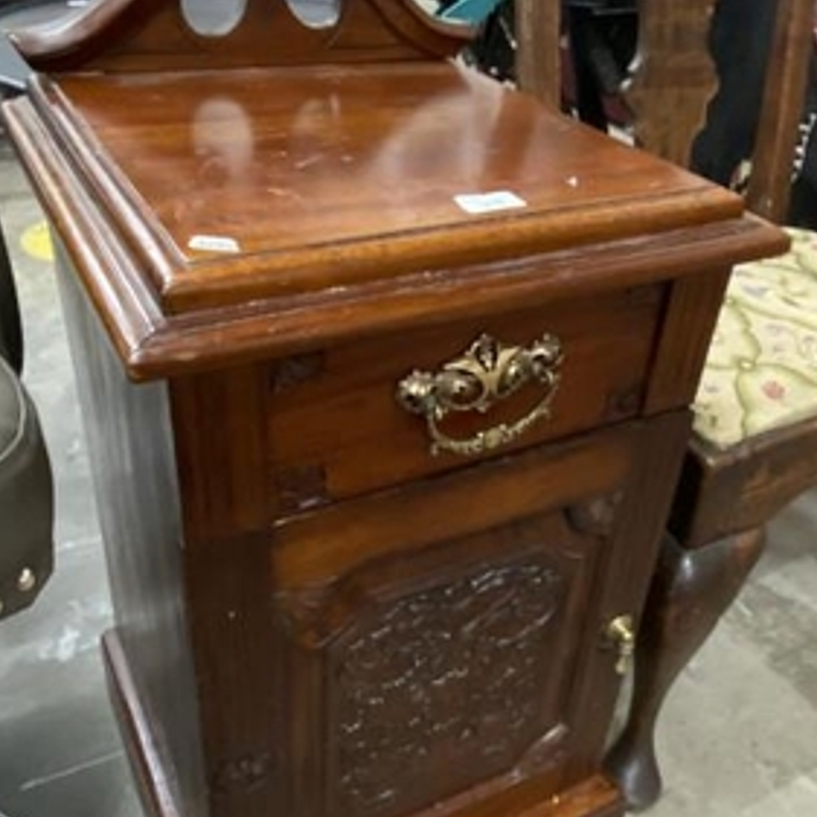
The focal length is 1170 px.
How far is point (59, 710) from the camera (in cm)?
127.1
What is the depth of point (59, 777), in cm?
120.4
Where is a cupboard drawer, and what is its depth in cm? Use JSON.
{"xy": [437, 388], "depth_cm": 70.8}
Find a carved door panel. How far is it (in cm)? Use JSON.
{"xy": [449, 655], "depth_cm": 90.0}
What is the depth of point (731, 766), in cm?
128.6
